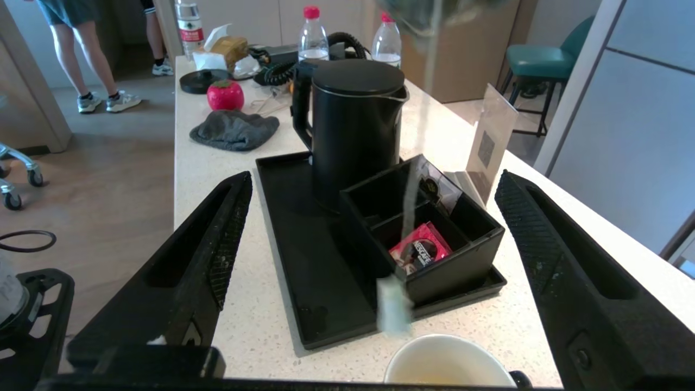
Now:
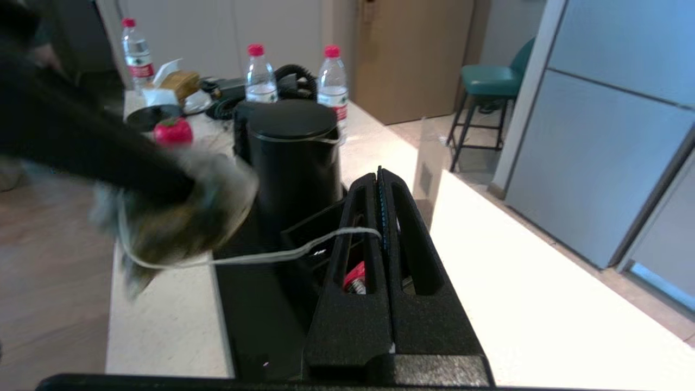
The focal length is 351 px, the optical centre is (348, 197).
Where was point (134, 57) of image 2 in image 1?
[185, 21]
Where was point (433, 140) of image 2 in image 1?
[498, 108]
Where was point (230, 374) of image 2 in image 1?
[292, 323]
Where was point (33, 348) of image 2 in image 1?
[85, 298]
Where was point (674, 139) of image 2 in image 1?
out of view
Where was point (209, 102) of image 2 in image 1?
[258, 68]
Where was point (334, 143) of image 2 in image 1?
[401, 102]
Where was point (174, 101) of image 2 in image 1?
[223, 66]
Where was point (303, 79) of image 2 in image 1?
[350, 49]
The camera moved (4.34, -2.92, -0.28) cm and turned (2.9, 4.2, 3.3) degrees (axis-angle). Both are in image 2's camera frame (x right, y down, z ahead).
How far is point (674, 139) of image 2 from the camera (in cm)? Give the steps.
In image 1: out of view, so can't triangulate
Depth ≈ 112.2 cm
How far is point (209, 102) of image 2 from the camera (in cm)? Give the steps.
In image 1: (258, 68)
Lens distortion: small
With the camera's turn undone = (258, 68) rotated by (-2.9, -4.2, -3.3) degrees = (225, 91)
Shift in x = 225 − 209 = 16 px
Pixels from centre = 225 − 348 = -123 px
Depth = (focal length × move right − pixels from centre × move ahead) / shift = (351 × 4.34 − (-123) × (-0.28)) / 16 = (1523.34 − 34.44) / 16 = 1488.9 / 16 = 93.1 cm
